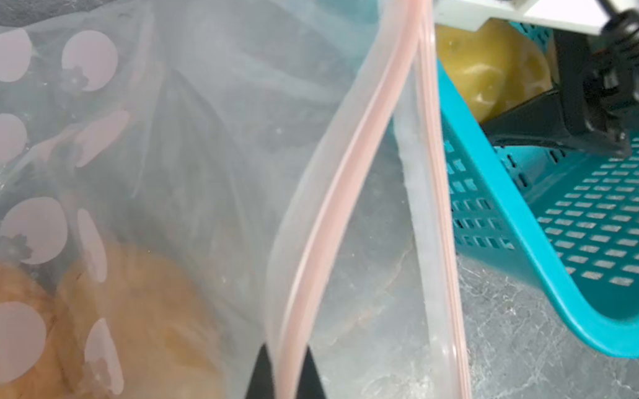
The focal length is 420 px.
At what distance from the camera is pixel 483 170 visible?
182 millimetres

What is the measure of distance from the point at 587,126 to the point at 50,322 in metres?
0.255

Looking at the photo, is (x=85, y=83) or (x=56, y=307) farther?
(x=85, y=83)

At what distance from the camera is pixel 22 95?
0.213m

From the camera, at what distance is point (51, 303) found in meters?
0.190

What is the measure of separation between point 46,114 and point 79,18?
6.4 centimetres

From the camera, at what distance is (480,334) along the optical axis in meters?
0.291

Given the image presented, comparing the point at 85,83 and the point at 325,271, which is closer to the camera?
the point at 325,271

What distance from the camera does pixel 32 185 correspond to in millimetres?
206

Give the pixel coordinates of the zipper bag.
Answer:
[141,150]

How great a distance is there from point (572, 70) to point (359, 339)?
0.577ft

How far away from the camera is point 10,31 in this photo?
221 mm

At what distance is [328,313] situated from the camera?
260 mm

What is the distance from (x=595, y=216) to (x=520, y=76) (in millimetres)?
92

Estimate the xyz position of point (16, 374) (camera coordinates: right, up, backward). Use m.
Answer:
(-0.126, -0.067, -0.172)

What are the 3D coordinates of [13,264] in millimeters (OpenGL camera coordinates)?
(-148, -29, -194)

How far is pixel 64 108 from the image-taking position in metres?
0.217
